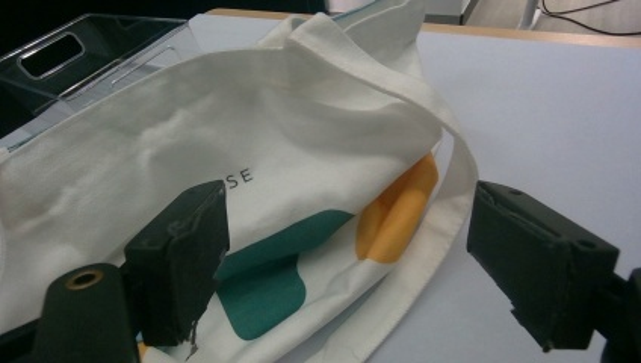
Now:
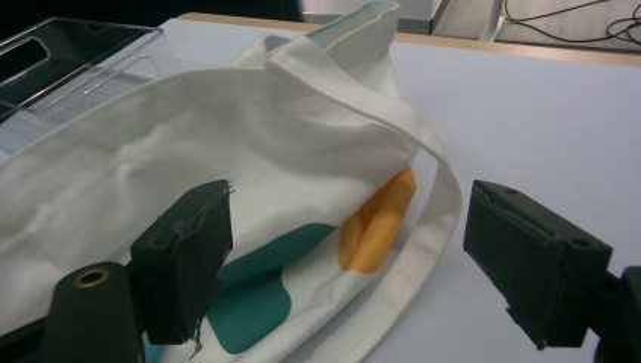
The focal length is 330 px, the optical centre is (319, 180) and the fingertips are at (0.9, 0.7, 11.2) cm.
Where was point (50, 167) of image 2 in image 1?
[75, 149]
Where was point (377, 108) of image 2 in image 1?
[396, 84]
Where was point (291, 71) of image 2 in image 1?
[309, 48]
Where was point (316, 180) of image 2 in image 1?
[335, 167]
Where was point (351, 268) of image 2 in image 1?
[368, 257]
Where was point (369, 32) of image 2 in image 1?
[393, 17]
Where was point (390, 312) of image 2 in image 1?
[405, 297]
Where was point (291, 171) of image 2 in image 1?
[309, 158]
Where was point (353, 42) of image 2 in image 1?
[376, 26]
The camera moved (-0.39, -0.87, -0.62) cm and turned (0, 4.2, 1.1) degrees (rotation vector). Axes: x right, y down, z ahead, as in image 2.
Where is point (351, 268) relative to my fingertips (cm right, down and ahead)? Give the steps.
Same point in image 1: (368, 257)
Lens distortion: small
Without the rotation = (368, 257) rotated by (0, -4.2, -1.1) degrees = (345, 256)
Disparity in y = 256 - 268 = -12 px
Pixels from centre = 256 - 180 = 76 px
Depth = (focal length * move down - pixels from centre * move ahead) / disparity = (330 * (-0.87) - 76 * (-0.62)) / (-12) = (-287.1 - (-47.12)) / (-12) = -239.98 / (-12) = 20.0 cm
Right of the camera = (x - centre x) * depth / focal length = (351 - 319) * 20.0 / 330 = 1.9 cm
Down from the camera = (y - centre y) * depth / focal length = (268 - 180) * 20.0 / 330 = 5.3 cm
From the fingertips = (right, down, depth) - fingertips = (1.9, 5.3, 20.0) - (0.9, 0.7, 11.2) = (1.0, 4.6, 8.8) cm
Is that point where the fingertips would close? no
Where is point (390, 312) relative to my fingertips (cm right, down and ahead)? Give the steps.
Same point in image 1: (405, 297)
Lens distortion: small, but the point shifts too little to triangulate reliably
Depth by eye ~ 19.6 cm
Right of the camera = (x - centre x) * depth / focal length = (390 - 319) * 19.6 / 330 = 4.2 cm
Down from the camera = (y - centre y) * depth / focal length = (312 - 180) * 19.6 / 330 = 7.8 cm
From the fingertips = (right, down, depth) - fingertips = (4.2, 7.8, 19.6) - (0.9, 0.7, 11.2) = (3.3, 7.1, 8.4) cm
Is that point where the fingertips would close? no
